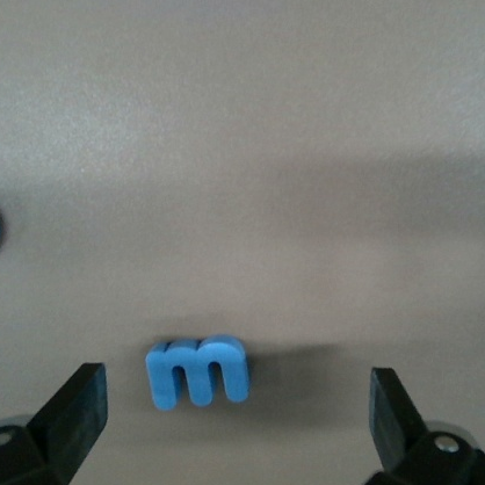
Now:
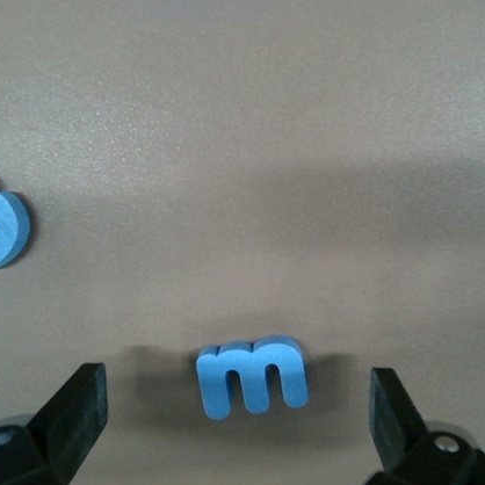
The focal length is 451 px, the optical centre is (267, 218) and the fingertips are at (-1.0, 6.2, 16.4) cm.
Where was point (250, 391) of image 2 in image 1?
[194, 386]
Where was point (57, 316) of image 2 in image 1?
[23, 311]
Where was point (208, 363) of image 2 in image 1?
[156, 359]
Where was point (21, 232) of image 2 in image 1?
out of view
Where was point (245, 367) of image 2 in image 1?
[190, 363]
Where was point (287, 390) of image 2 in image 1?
[228, 386]
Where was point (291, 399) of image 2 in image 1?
[233, 394]
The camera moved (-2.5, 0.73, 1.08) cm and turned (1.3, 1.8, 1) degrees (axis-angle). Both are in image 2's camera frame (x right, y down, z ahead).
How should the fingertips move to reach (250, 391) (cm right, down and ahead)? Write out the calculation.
Same point in image 1: (194, 386)
Lens distortion: small
With the camera's turn undone = (194, 386) rotated by (-1.3, -1.8, -1) degrees = (182, 400)
Parallax in x = 182 - 250 = -68 px
Pixels from centre = 182 - 267 = -85 px
Depth = (focal length × move right - pixels from centre × move ahead) / parallax = (451 × (-2.5) - (-85) × 1.08) / (-68) = (-1127.5 - (-91.8)) / (-68) = -1035.7 / (-68) = 15.2 cm
Right of the camera = (x - centre x) × depth / focal length = (250 - 267) × 15.2 / 451 = -0.6 cm
Down from the camera = (y - centre y) × depth / focal length = (391 - 218) × 15.2 / 451 = 5.8 cm
Offset = (right, down, depth) - fingertips = (-0.6, 5.8, 15.2) - (-1.0, 6.2, 16.4) = (0.4, -0.4, -1.2) cm
If I closed now, would that point be between the fingertips? yes
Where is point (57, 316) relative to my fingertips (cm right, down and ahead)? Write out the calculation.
Same point in image 1: (23, 311)
Lens distortion: small
With the camera's turn undone = (23, 311) rotated by (-1.3, -1.8, -1) degrees = (5, 328)
Parallax in x = 5 - 57 = -52 px
Pixels from centre = 5 - 267 = -262 px
Depth = (focal length × move right - pixels from centre × move ahead) / parallax = (451 × (-2.5) - (-262) × 1.08) / (-52) = (-1127.5 - (-282.96)) / (-52) = -844.54 / (-52) = 16.2 cm
Right of the camera = (x - centre x) × depth / focal length = (57 - 267) × 16.2 / 451 = -7.5 cm
Down from the camera = (y - centre y) × depth / focal length = (316 - 218) × 16.2 / 451 = 3.5 cm
Offset = (right, down, depth) - fingertips = (-7.5, 3.5, 16.2) - (-1.0, 6.2, 16.4) = (-6.5, -2.7, -0.2) cm
If I closed now, would that point be between the fingertips? no
